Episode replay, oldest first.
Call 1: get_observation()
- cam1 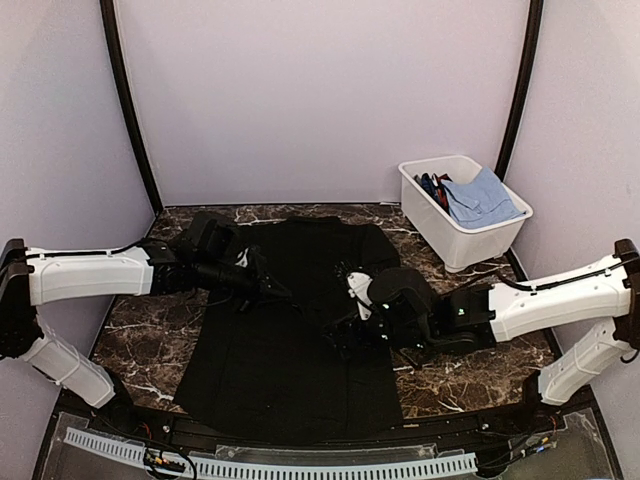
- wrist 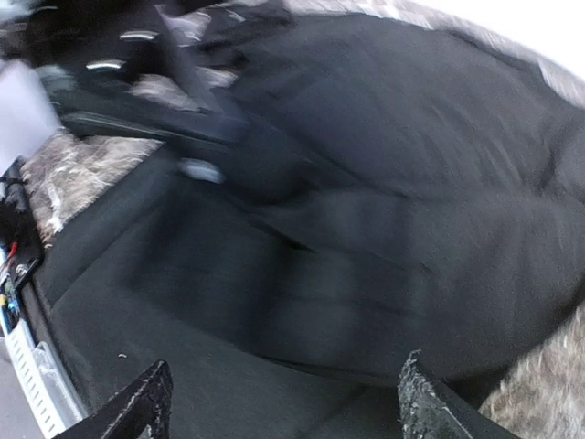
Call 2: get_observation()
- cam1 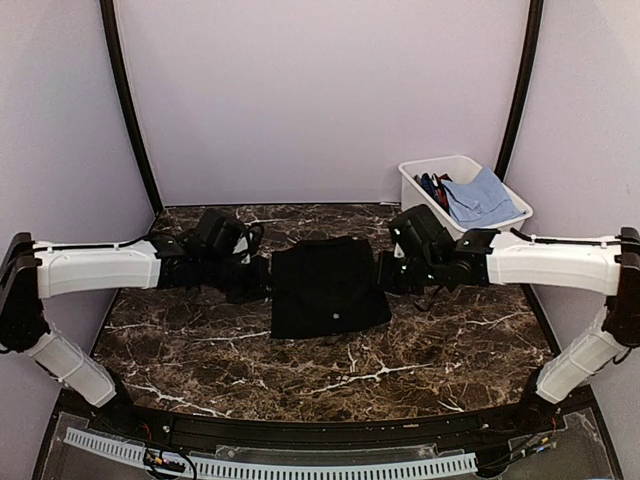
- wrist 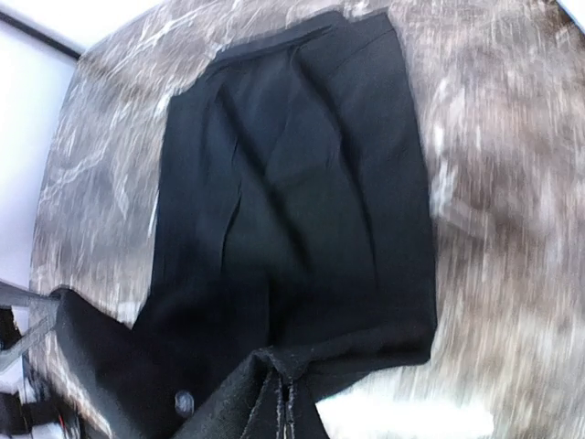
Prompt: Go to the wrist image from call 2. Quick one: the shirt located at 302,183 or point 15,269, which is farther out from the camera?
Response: point 15,269

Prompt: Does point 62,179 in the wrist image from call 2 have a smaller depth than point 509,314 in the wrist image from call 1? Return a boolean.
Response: False

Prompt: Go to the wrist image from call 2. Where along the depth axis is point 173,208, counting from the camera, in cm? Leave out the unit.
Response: 31.3

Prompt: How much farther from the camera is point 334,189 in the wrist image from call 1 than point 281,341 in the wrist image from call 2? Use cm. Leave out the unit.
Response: 5.1

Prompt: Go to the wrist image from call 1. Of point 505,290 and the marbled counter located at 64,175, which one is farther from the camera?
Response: marbled counter located at 64,175

